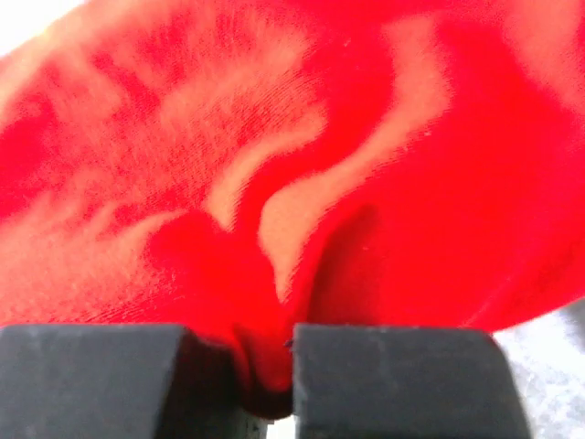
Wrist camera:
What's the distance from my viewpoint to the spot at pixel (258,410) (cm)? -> That's 6.5 centimetres.
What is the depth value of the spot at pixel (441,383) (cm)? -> About 3.1 centimetres from the camera.
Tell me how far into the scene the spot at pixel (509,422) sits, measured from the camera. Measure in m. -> I'd say 0.029 metres.
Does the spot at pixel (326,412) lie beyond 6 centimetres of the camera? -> No
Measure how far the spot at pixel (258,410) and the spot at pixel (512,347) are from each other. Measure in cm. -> My estimate is 11.7 centimetres.
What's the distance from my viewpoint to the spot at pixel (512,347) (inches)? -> Maybe 5.4 inches.
